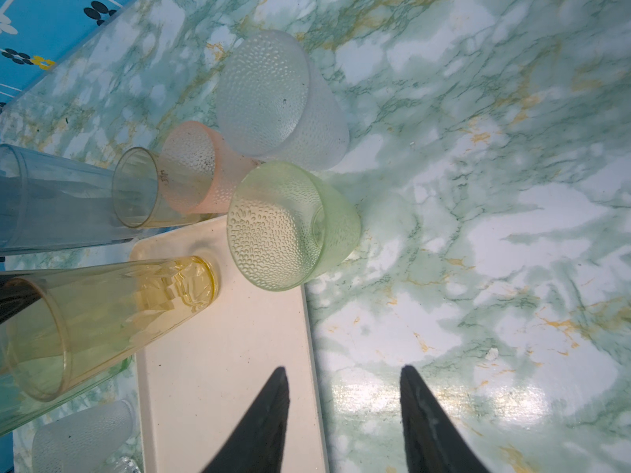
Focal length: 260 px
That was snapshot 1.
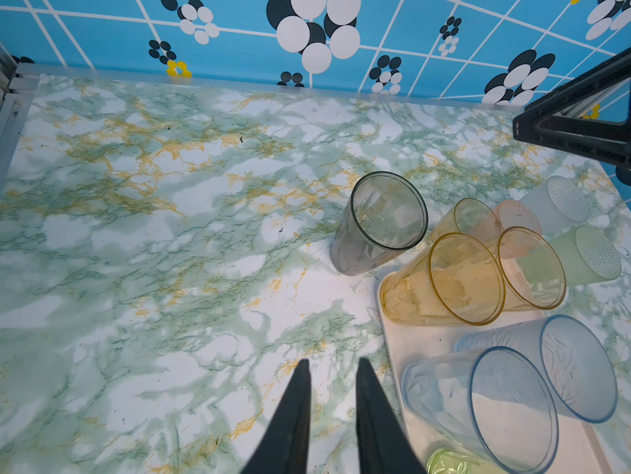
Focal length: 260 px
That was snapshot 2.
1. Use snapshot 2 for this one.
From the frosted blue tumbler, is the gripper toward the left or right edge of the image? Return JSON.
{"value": "left"}
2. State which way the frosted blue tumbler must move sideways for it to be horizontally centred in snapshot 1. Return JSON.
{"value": "right"}
